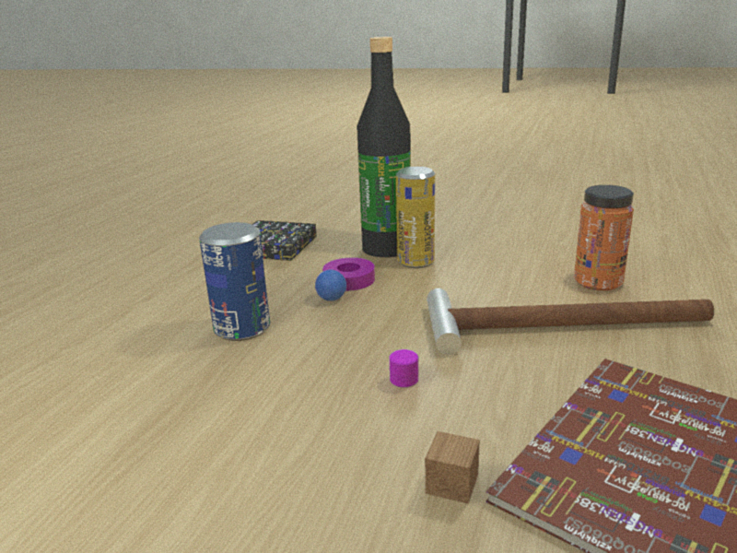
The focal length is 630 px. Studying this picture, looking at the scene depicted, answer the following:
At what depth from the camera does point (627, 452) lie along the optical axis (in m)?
0.503

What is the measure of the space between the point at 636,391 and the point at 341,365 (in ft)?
0.938

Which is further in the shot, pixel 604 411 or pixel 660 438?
pixel 604 411

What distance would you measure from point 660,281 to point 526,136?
3.042ft

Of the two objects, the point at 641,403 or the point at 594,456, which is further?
the point at 641,403

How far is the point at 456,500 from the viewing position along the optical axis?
0.476 m

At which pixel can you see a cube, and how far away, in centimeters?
(451, 466), 46.5 centimeters

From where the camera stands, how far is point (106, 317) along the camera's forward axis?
0.783m

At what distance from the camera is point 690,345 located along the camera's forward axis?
0.670 meters

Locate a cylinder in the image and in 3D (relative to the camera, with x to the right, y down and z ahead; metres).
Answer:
(403, 368), at (0.034, 0.088, 0.607)

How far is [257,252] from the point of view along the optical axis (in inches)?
27.19

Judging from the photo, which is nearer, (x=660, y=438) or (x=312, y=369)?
(x=660, y=438)

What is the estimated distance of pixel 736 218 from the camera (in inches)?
40.28

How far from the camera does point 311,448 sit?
1.769 ft

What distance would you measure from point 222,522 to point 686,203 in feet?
3.197

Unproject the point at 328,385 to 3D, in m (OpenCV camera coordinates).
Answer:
(-0.040, 0.108, 0.626)

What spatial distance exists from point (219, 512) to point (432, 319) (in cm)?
32.4

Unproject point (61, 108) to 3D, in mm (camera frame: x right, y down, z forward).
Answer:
(-1212, -663, 2489)

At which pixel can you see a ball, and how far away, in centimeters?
(330, 285), 77.8 centimeters

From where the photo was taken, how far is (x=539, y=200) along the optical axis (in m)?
1.154
